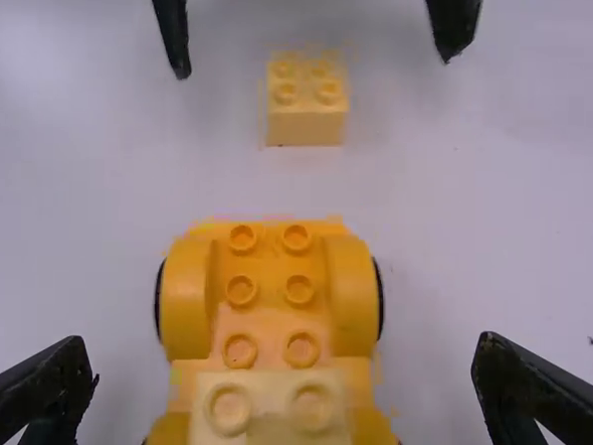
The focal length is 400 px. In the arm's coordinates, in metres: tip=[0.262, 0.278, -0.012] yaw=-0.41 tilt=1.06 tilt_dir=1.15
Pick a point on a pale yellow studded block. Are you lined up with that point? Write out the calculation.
Pale yellow studded block: at (309, 102)
Where the gripper would land if lowered straight down: (282, 362)
Offset right in the picture ≈ 0.011 m
Offset up in the picture ≈ 0.097 m
Picture right, in the arm's axes = (cos(yaw), sin(yaw)) = (cos(-0.41), sin(-0.41)) = (0.917, -0.399)
Picture up, in the arm's axes = (-sin(yaw), cos(yaw)) = (0.399, 0.917)
Move = offset right · picture right + offset up · picture up = 0.011 · (0.917, -0.399) + 0.097 · (0.399, 0.917) = (0.049, 0.085) m
Goal = tip + move = (0.262, 0.278) + (0.049, 0.085) = (0.311, 0.363) m
Length of the move = √(0.049² + 0.085²) = 0.098 m
Lined up (within 0.02 m)? 0.098 ≥ 0.02, so no
